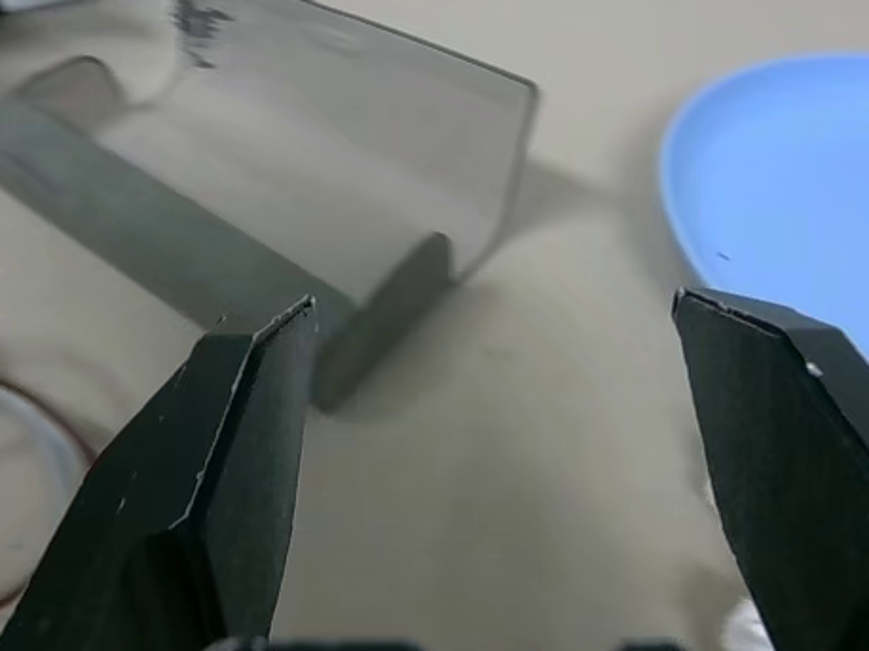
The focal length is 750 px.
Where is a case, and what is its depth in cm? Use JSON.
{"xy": [266, 145], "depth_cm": 25.1}
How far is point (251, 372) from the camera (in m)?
0.076
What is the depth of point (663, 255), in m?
0.223
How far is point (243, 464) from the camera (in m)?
0.070
